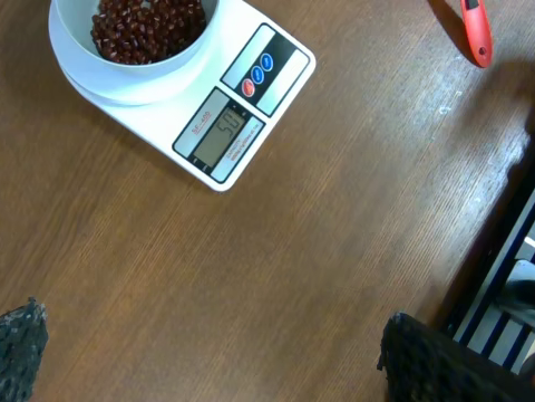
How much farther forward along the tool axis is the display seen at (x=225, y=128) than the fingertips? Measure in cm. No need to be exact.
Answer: 24 cm.
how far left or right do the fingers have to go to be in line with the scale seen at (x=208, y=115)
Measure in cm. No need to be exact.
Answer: Something like 1 cm to the left.
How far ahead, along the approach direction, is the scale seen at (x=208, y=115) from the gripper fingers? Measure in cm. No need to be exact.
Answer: 25 cm from the fingertips.
